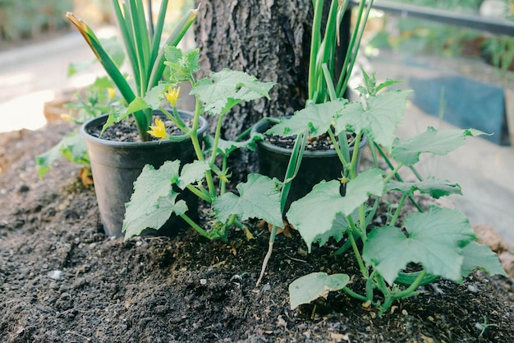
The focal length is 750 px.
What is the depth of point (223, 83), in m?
0.98
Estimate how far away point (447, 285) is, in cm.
105.9
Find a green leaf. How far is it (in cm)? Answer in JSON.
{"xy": [421, 244], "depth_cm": 86.2}
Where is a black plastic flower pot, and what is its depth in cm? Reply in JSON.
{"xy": [128, 169], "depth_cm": 112.9}
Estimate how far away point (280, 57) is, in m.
1.24
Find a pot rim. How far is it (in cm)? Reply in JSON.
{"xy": [133, 144], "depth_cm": 110.1}
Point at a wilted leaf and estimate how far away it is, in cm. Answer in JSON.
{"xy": [429, 144], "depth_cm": 96.3}
